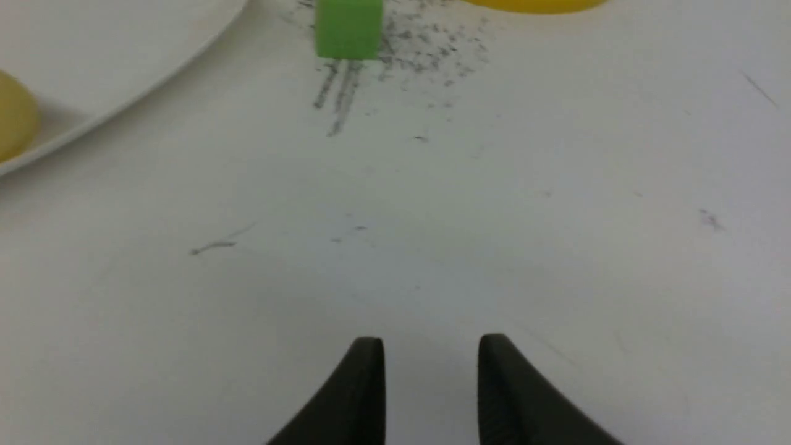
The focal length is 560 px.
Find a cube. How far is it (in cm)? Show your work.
Location: (355, 36)
Opposite edges: (314, 29), (380, 29)
Apparent size = 380 - 314 = 66 px
Real size ≈ 3.7 cm
Depth = focal length × real size / apparent size = 560 × 3.7 / 66 = 31.4 cm
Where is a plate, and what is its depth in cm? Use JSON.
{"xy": [91, 51], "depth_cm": 28.7}
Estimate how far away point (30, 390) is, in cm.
18.8
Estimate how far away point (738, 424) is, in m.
0.232
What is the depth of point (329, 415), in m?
0.083
